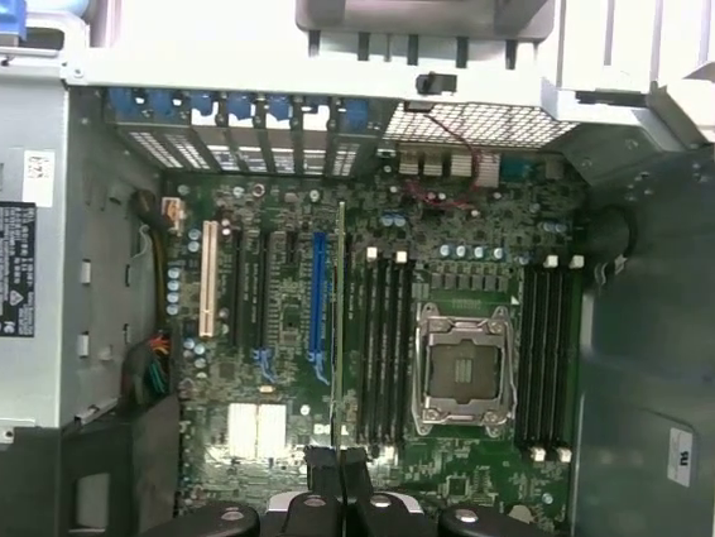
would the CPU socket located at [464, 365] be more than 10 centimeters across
No
